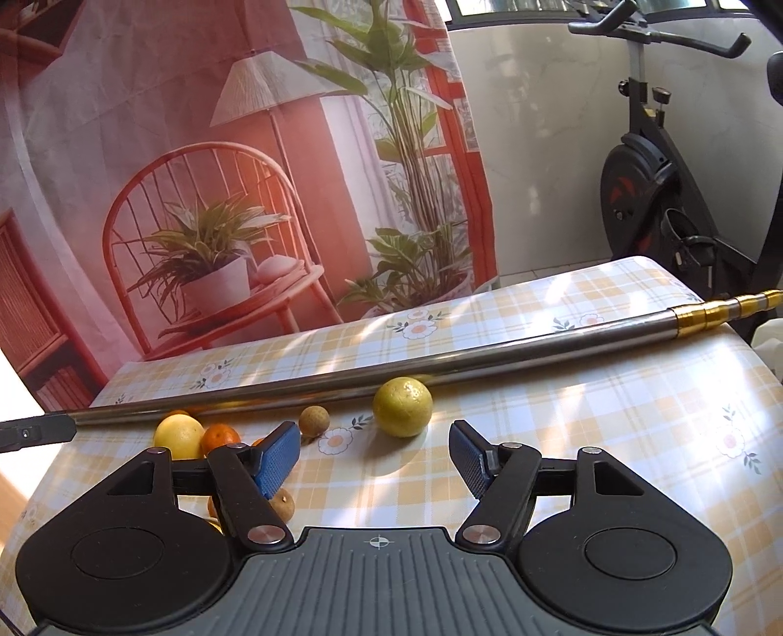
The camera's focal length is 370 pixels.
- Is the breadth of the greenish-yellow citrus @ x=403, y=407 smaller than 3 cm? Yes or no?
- no
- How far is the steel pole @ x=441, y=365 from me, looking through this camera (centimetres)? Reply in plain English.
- Approximately 30.6 cm.
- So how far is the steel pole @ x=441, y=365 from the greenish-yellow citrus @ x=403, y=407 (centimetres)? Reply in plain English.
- I'd say 6.0 cm.
